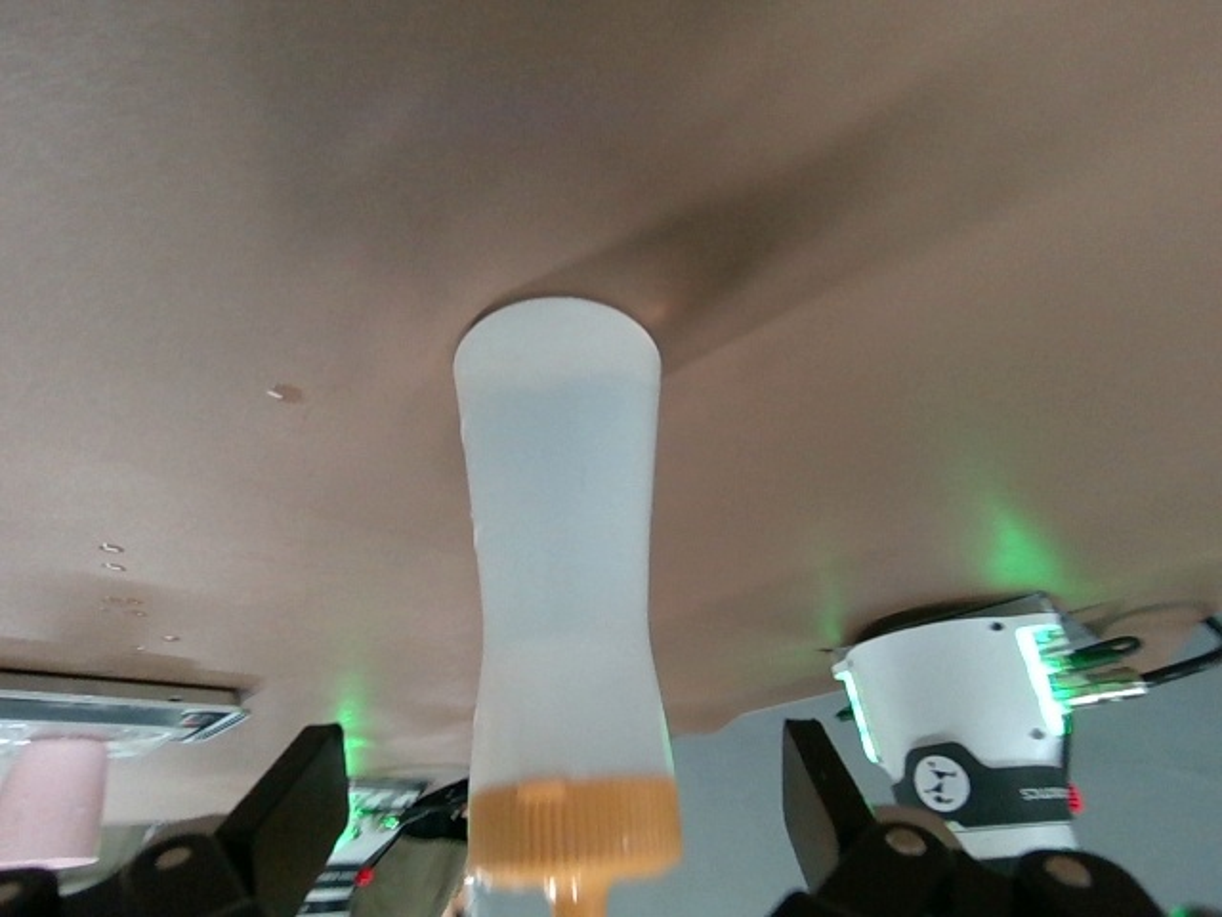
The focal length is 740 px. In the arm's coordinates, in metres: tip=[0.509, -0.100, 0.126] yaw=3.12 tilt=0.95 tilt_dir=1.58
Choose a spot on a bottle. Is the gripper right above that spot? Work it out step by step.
Bottle: pixel (564, 593)
Where the gripper would land: (558, 299)
Gap right in the picture ≈ -0.002 m
Gap up in the picture ≈ -0.015 m
Picture right, in the arm's axes = (cos(yaw), sin(yaw)) = (cos(3.12), sin(3.12)) = (-1.000, 0.022)
Picture up, in the arm's axes = (-sin(yaw), cos(yaw)) = (-0.022, -1.000)
Move = gap right · picture right + gap up · picture up = -0.002 · (-1.000, 0.022) + (-0.015) · (-0.022, -1.000) = (0.002, 0.015) m
Goal = tip + move = (0.509, -0.100) + (0.002, 0.015) = (0.511, -0.085) m
Distance to move = √(0.002² + 0.015²) = 0.015 m
Lined up (within 0.02 m)? 0.015 < 0.02, so yes
